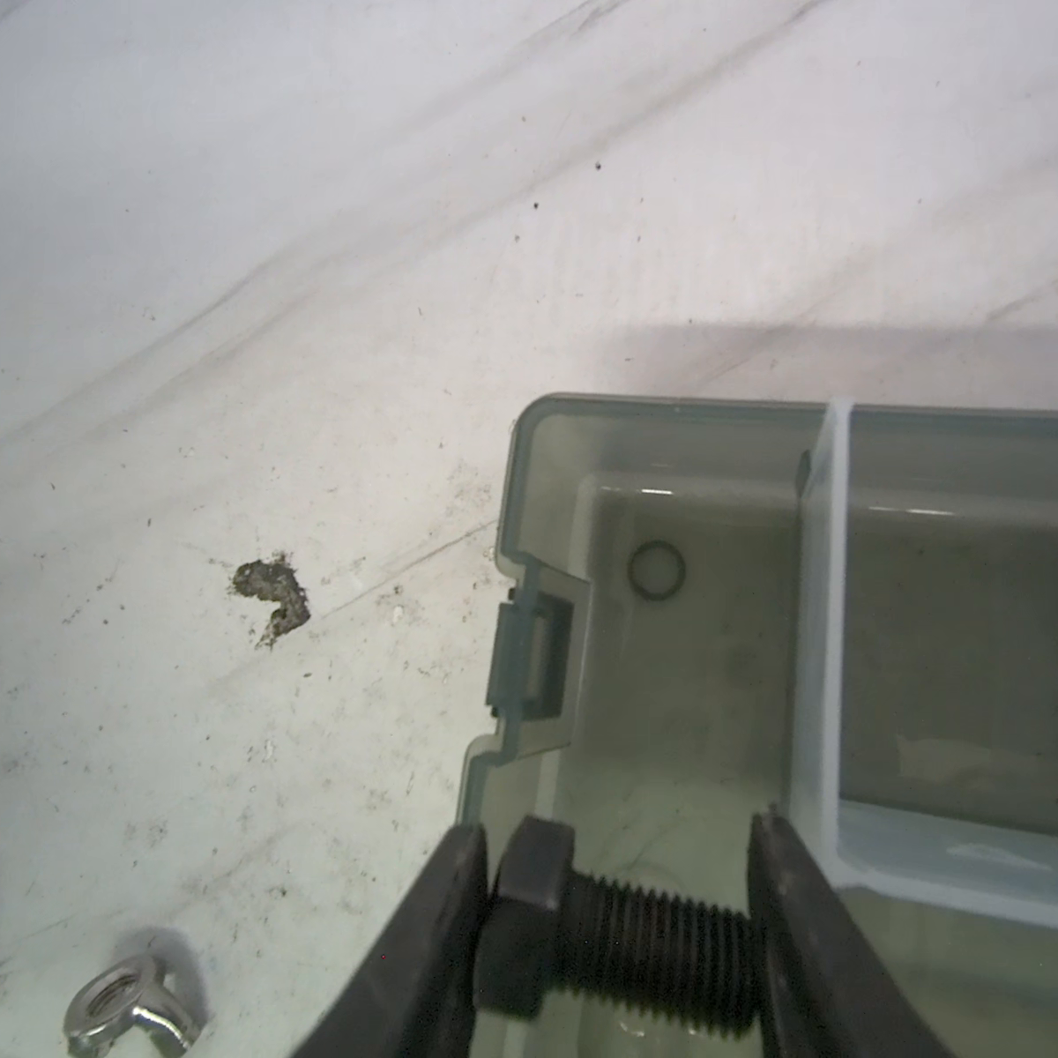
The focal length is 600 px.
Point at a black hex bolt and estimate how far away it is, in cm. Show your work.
Location: (589, 935)
Edge pixels: (491, 908), (755, 972)
Apparent size = √((755 - 491)² + (972 - 908)²) = 272 px
Real size ≈ 3.7 cm
Distance from the camera = focal length · real size / apparent size = 600 · 3.7 / 272 = 8.2 cm
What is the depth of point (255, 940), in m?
0.167
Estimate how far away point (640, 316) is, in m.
0.185
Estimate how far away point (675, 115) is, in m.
0.199
